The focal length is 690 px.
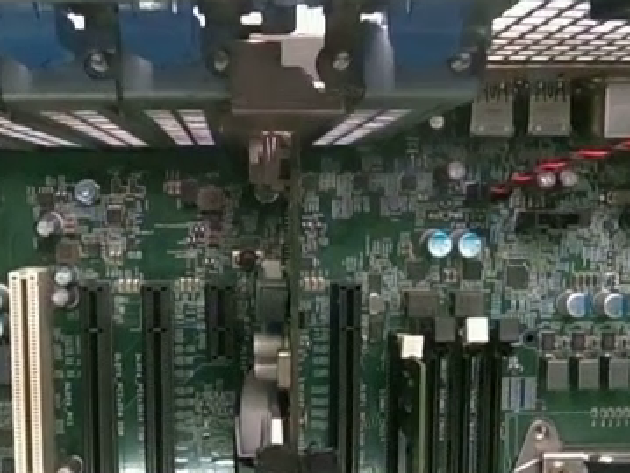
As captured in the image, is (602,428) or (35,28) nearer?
(35,28)

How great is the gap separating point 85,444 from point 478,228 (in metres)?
0.15

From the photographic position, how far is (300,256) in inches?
8.90

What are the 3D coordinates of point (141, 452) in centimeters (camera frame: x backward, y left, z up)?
(-22.4, 5.8, -7.2)

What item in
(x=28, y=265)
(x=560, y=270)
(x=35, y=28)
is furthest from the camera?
(x=560, y=270)

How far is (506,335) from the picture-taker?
0.720ft

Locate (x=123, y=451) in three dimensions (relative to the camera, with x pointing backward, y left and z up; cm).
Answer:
(-22.3, 6.4, -7.2)

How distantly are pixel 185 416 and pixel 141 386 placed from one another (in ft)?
0.06

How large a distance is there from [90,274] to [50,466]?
0.210 ft

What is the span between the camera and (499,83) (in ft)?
0.70

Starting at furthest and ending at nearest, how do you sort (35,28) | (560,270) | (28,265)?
(560,270) → (28,265) → (35,28)

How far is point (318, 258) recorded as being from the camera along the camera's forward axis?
0.751 ft

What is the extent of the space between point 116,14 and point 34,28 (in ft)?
0.05

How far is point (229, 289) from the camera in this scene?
221 millimetres

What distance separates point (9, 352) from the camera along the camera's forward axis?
0.699 feet

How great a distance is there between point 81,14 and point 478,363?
173mm

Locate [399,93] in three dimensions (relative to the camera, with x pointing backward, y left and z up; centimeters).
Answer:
(-12.1, -1.4, 2.5)

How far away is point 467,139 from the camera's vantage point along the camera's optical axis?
23.1cm

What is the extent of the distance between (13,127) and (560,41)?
0.13m

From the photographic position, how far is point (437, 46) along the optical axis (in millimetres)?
112

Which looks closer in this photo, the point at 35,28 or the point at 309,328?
the point at 35,28

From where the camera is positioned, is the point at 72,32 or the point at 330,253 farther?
the point at 330,253

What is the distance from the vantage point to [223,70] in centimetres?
11.7
